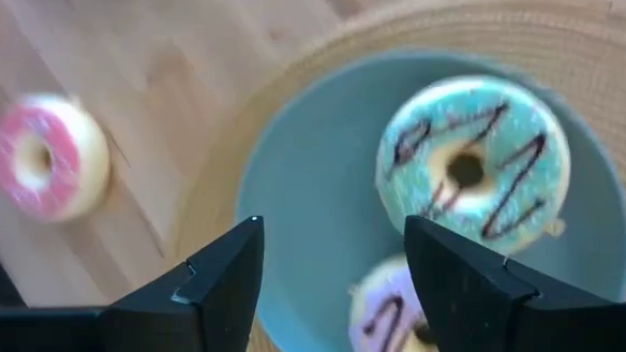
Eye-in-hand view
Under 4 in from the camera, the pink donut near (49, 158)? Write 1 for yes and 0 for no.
0

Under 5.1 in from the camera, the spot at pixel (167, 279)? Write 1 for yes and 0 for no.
1

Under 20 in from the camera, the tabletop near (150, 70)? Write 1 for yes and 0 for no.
1

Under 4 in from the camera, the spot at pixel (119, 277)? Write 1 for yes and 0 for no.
0

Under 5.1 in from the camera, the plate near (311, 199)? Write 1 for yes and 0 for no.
0

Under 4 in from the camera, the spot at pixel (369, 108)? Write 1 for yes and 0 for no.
0

